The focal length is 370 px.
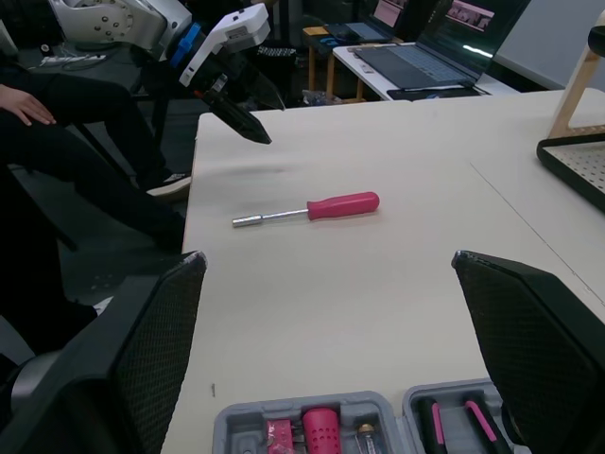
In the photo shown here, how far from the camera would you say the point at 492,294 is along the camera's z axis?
0.085 metres

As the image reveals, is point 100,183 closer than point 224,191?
No

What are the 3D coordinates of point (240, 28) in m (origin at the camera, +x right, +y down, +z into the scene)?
(-0.060, -0.191, 0.351)

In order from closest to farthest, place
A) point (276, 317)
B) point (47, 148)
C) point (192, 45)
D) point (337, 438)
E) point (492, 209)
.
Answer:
point (337, 438) → point (276, 317) → point (192, 45) → point (492, 209) → point (47, 148)

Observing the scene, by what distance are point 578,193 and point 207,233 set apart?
18.04 inches

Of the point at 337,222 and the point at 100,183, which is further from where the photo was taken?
the point at 100,183

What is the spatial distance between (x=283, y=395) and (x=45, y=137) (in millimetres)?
1001

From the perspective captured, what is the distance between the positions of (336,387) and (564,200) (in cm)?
37.3

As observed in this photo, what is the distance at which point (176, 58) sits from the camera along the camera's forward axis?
0.381m

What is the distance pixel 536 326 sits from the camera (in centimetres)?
6.9

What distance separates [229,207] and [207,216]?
0.094ft

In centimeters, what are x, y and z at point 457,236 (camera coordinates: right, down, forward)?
(16.8, 0.9, 40.1)

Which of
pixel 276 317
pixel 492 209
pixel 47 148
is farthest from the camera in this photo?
pixel 47 148

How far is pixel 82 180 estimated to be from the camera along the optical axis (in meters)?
1.034

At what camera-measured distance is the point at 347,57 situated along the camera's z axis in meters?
1.156

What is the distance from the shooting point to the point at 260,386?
28.3 centimetres

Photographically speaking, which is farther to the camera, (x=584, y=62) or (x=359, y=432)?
(x=584, y=62)

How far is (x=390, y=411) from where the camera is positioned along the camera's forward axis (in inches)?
9.65

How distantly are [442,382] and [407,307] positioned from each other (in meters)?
0.080

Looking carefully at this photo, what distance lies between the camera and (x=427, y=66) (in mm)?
1052

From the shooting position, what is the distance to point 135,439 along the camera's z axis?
0.208 feet

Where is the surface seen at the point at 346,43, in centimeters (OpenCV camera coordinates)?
(17.0, -72.2, 143.5)

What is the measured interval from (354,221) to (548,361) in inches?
14.19
